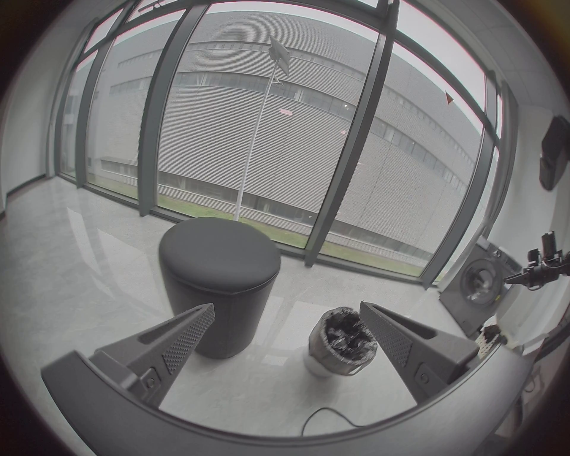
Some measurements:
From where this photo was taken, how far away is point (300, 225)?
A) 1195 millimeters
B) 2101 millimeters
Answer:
A)
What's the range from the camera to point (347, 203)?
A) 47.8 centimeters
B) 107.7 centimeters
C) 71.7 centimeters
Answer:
B)
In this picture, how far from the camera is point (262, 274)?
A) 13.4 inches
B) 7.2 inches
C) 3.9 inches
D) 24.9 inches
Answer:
A)
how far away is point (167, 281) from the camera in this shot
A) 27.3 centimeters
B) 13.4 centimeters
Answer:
A)
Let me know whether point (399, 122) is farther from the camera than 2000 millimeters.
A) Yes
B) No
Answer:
B)
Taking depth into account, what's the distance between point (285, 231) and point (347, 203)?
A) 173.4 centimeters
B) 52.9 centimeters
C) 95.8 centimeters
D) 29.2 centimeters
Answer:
B)
